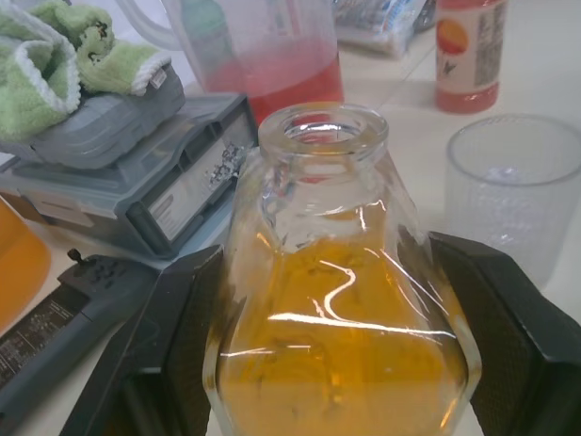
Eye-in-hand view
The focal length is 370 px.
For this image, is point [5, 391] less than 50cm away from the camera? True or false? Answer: true
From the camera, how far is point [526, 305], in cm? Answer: 6.6
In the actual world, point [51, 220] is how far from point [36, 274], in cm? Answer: 5.6
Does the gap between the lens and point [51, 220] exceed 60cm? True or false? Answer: false
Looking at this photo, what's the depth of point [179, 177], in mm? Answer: 297
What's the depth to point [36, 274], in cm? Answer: 35.2
